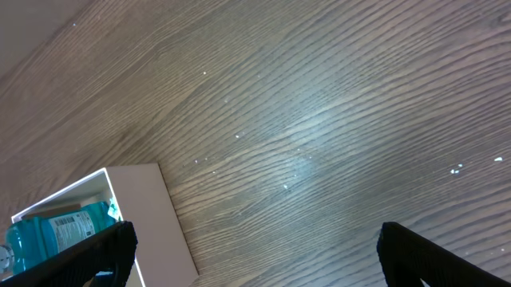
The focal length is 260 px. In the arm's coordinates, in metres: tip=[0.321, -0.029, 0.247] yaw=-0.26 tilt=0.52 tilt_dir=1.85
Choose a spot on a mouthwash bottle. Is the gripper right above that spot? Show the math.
Mouthwash bottle: at (40, 236)
Where the gripper would land: (309, 172)
Offset right in the picture ~ -0.330 m
Offset up in the picture ~ -0.084 m
Picture right, in the arm's axes = (cos(yaw), sin(yaw)) = (cos(-0.26), sin(-0.26)) = (0.966, -0.257)
Picture up, in the arm's axes = (-sin(yaw), cos(yaw)) = (0.257, 0.966)
Move = offset right * picture right + offset up * picture up = -0.330 * (0.966, -0.257) + (-0.084) * (0.257, 0.966) = (-0.340, 0.004) m
New position = tip + move = (0.321, -0.029) + (-0.340, 0.004) = (-0.019, -0.025) m
Length of the move = sqrt((-0.340)**2 + 0.004**2) = 0.340 m
Lined up (within 0.02 m)? 0.340 >= 0.02, so no
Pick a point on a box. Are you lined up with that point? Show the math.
Box: at (132, 183)
Where the gripper would land: (309, 172)
Offset right in the picture ~ -0.226 m
Offset up in the picture ~ -0.017 m
Picture right, in the arm's axes = (cos(yaw), sin(yaw)) = (cos(-0.26), sin(-0.26)) = (0.966, -0.257)
Picture up, in the arm's axes = (-sin(yaw), cos(yaw)) = (0.257, 0.966)
Move = offset right * picture right + offset up * picture up = -0.226 * (0.966, -0.257) + (-0.017) * (0.257, 0.966) = (-0.223, 0.042) m
New position = tip + move = (0.321, -0.029) + (-0.223, 0.042) = (0.098, 0.013) m
Length of the move = sqrt((-0.223)**2 + 0.042**2) = 0.227 m
Lined up (within 0.02 m)? 0.227 >= 0.02, so no
